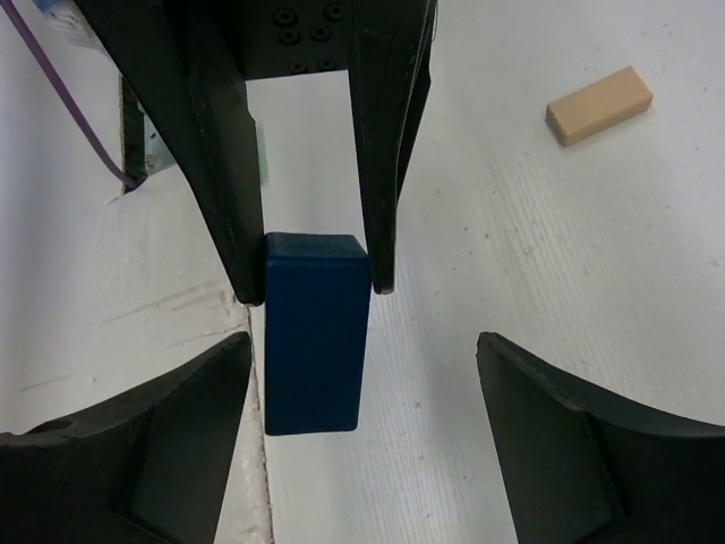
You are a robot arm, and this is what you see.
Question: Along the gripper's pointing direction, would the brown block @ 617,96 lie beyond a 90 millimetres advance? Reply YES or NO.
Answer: YES

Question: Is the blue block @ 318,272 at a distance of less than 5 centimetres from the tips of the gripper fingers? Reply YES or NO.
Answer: YES

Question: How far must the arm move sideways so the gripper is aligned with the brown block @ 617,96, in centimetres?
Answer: 16.9 centimetres to the right

